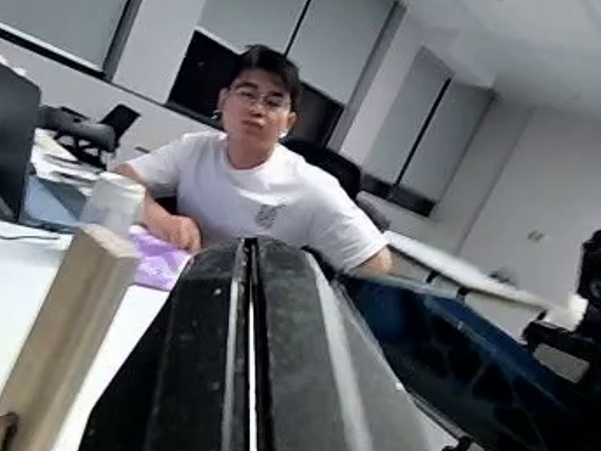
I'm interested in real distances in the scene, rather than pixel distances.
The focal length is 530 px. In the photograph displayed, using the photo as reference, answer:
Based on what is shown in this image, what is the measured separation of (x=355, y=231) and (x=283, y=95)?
0.38m

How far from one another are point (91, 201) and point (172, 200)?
0.56 metres

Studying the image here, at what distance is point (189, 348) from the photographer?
0.203ft

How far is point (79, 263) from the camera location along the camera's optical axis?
9.26 inches

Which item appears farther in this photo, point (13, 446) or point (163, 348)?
point (13, 446)

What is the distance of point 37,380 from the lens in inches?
9.10

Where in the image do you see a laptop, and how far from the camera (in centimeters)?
[7,135], 85.8 centimeters

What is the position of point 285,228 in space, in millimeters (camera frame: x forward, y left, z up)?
(1308, 38, -7)

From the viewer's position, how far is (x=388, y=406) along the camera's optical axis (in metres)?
0.06

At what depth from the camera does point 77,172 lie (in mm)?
1324

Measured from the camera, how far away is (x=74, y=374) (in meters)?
0.23

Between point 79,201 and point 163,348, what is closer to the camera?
point 163,348

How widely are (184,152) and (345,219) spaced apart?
1.463 feet

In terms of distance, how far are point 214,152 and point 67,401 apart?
3.686 feet

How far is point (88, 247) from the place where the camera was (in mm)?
234

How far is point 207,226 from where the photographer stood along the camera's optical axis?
1.31 metres

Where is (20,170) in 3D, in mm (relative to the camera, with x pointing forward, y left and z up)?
(822, 461, 91)
